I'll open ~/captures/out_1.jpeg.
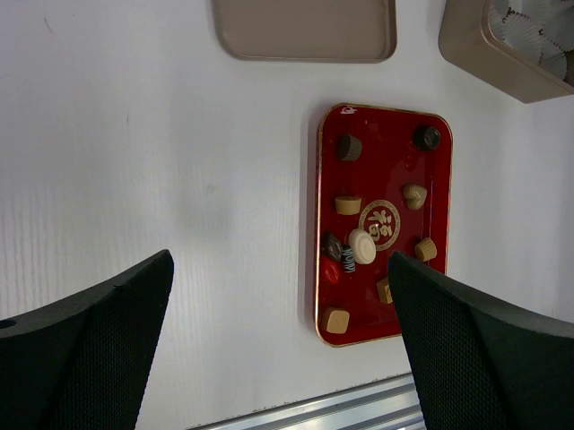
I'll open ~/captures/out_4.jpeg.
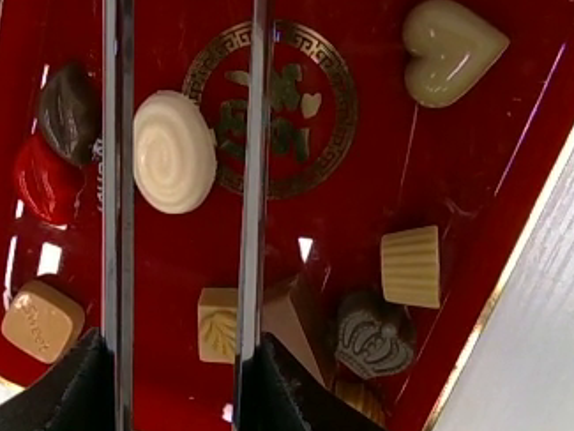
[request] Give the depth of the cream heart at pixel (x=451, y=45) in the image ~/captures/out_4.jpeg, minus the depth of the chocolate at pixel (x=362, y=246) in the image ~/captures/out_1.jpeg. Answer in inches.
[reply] -6.8
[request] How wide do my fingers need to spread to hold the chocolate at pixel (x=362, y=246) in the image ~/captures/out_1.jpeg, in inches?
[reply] 1.0
